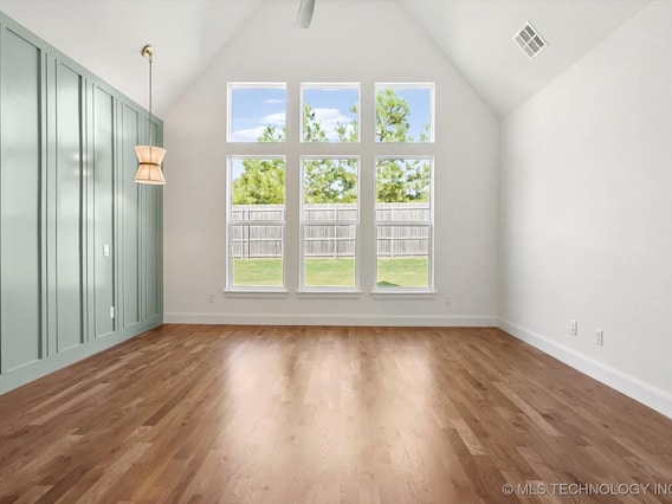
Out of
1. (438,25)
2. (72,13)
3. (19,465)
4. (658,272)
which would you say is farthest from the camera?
(438,25)

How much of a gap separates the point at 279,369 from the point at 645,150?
323 centimetres

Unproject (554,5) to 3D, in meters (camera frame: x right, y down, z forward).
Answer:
(1.79, -2.02, 3.58)

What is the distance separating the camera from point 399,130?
19.6 ft

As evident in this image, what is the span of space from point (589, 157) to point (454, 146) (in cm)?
228

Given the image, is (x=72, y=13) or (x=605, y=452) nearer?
(x=605, y=452)

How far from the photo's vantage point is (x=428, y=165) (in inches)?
235

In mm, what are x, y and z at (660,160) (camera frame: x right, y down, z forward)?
(2160, -610, 2898)

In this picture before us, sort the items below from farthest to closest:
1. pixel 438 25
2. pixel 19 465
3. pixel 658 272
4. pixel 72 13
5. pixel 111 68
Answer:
1. pixel 438 25
2. pixel 111 68
3. pixel 72 13
4. pixel 658 272
5. pixel 19 465

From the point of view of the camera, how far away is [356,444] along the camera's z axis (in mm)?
2304

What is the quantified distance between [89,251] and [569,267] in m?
4.54

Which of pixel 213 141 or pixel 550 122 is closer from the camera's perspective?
pixel 550 122

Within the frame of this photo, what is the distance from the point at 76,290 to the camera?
13.0 feet

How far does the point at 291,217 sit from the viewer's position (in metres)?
5.96

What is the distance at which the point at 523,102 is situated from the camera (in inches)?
201

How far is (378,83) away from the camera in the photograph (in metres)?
5.92

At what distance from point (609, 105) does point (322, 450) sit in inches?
133

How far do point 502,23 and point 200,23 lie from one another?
10.8ft

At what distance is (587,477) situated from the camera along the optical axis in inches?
76.9

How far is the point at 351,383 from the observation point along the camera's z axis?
337 cm

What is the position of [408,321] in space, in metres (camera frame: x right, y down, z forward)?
(0.98, 0.93, 5.88)

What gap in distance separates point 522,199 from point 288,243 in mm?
3002
